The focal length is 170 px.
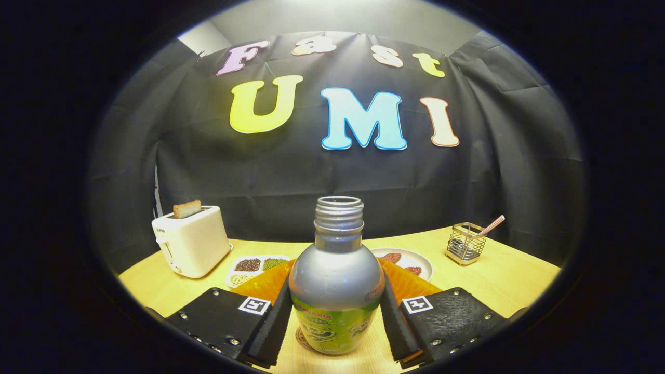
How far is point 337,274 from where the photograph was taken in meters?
0.088

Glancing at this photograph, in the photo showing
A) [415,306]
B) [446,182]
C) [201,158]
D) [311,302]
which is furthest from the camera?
[446,182]

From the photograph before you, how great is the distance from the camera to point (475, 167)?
2.265ft

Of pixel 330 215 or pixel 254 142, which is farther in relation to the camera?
pixel 254 142

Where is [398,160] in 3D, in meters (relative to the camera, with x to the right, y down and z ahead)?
(0.238, -0.148, 0.630)

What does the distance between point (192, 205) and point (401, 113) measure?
0.835 m

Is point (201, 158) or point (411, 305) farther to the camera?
point (201, 158)

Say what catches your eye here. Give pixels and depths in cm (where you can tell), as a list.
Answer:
- round disc (303, 339)
- bottle (337, 280): 8.5 cm
- plate (415, 259): 35.3 cm
- orange mat (410, 283): 9.3 cm

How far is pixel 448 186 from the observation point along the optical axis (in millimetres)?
680

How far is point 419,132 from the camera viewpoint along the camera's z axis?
2.098ft

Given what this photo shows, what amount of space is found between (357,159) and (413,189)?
271mm

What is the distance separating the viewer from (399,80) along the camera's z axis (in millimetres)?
613

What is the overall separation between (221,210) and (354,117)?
655 millimetres

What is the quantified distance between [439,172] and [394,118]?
34.2cm

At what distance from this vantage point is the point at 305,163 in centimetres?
57.7

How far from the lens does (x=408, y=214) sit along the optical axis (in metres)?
0.653

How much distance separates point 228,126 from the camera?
0.517 m

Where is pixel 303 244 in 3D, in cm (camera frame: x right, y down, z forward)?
(-10.8, 18.6, 51.0)
